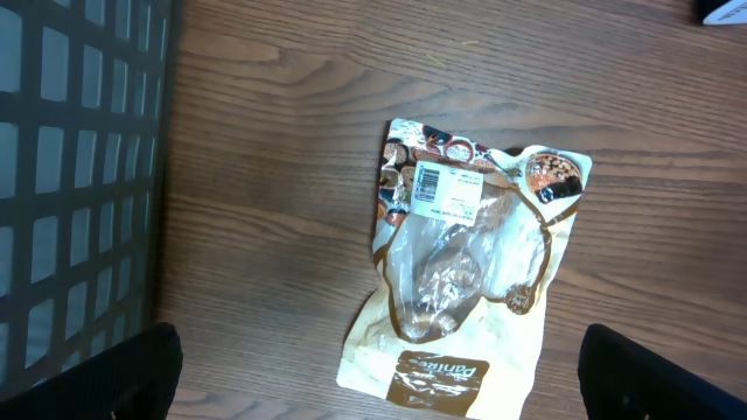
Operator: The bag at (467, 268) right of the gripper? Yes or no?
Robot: Yes
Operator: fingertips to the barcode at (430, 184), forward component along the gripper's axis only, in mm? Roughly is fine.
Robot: 191 millimeters
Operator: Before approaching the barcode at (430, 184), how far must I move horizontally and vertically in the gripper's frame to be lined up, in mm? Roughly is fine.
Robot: Right: 41 millimeters and down: 34 millimeters
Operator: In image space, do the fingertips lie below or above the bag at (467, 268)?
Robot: Below
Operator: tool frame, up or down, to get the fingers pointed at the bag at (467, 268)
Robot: Down
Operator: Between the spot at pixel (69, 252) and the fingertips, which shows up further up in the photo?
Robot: The spot at pixel (69, 252)
